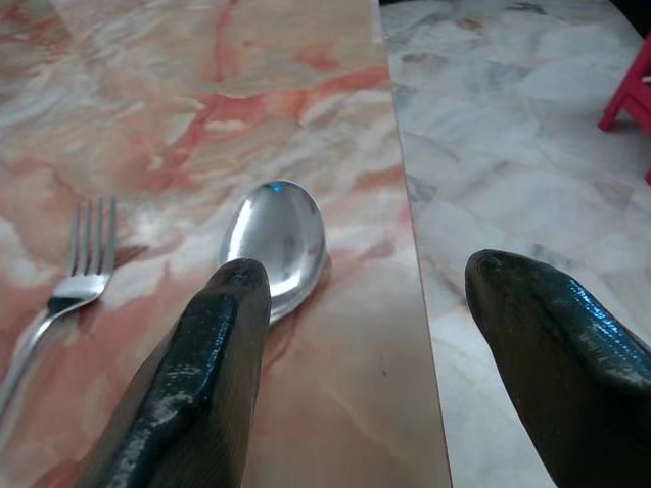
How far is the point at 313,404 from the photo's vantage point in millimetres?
122

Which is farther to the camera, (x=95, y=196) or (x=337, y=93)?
(x=337, y=93)

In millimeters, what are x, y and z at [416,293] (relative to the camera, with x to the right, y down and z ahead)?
(31, 17, 142)

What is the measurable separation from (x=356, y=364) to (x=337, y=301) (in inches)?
0.98

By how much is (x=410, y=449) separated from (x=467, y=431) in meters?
0.764

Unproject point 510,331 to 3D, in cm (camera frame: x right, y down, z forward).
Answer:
(3.7, 1.7, 8.2)

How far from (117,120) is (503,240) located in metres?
0.963

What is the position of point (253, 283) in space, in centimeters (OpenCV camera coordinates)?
(-1.5, 0.9, 8.9)

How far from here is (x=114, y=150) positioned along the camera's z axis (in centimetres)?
24.2

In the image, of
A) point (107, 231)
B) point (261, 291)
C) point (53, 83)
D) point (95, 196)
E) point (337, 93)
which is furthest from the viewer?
point (53, 83)

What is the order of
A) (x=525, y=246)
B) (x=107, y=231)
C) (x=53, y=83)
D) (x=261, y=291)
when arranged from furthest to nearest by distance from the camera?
(x=525, y=246) > (x=53, y=83) > (x=107, y=231) > (x=261, y=291)

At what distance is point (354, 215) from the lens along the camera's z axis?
0.564 ft

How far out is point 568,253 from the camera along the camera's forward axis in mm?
975

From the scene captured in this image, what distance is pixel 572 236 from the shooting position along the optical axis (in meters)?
1.005

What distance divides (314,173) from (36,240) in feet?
0.447

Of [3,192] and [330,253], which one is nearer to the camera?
[330,253]

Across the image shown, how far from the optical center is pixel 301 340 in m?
0.137

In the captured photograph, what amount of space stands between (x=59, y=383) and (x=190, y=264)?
59 millimetres

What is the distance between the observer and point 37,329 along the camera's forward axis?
0.157 metres

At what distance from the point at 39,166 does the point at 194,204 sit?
122 millimetres

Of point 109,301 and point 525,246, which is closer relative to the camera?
point 109,301

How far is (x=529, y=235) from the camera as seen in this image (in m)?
1.029

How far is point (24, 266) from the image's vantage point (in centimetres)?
18.5
